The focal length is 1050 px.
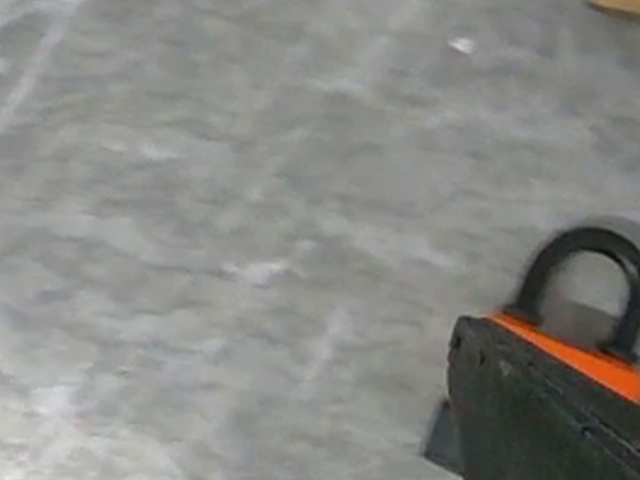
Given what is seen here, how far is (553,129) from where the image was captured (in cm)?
29.3

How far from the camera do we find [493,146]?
296 mm

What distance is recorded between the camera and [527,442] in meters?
0.119

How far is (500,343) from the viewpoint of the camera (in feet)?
0.440

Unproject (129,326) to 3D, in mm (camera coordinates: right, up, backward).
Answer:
(-58, -26, -316)

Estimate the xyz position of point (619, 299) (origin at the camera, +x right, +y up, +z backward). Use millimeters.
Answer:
(78, -15, -292)

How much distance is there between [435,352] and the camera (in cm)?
30.1

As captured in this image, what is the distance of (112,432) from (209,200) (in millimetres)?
78

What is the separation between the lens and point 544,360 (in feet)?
0.416

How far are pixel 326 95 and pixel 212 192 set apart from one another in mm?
44

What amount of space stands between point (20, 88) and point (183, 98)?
0.176 ft

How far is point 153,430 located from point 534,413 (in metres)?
0.217

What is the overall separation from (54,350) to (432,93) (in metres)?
0.138

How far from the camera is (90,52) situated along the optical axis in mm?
315

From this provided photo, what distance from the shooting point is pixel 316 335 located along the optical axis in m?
0.307

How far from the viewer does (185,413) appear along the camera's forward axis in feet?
1.032

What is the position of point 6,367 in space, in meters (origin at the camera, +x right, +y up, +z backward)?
(-0.099, -0.040, -0.324)

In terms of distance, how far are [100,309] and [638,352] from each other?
15.3cm
